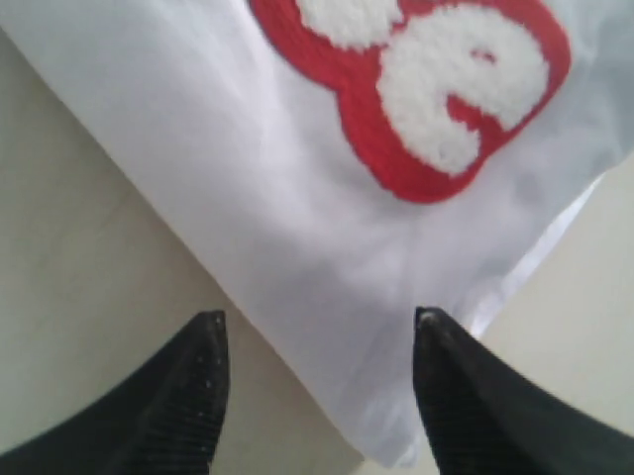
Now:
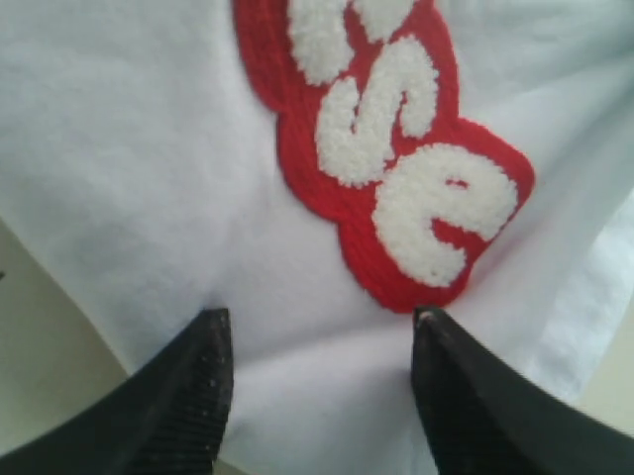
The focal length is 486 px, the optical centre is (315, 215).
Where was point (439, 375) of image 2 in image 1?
on the gripper
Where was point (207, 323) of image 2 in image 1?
on the gripper
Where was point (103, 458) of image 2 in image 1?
on the gripper
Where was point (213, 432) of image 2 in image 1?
on the gripper
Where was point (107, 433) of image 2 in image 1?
on the gripper
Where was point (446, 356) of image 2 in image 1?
on the gripper
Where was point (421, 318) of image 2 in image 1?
on the gripper
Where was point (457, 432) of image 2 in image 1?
on the gripper
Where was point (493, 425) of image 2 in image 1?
on the gripper
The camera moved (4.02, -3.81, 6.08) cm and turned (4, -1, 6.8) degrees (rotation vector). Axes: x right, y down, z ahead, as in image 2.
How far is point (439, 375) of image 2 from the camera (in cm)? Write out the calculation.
Same point in image 1: it moves with the camera, so can't triangulate
Depth ≈ 9.8 cm
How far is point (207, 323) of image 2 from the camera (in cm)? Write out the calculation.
Same point in image 1: it moves with the camera, so can't triangulate
Depth ≈ 10.6 cm
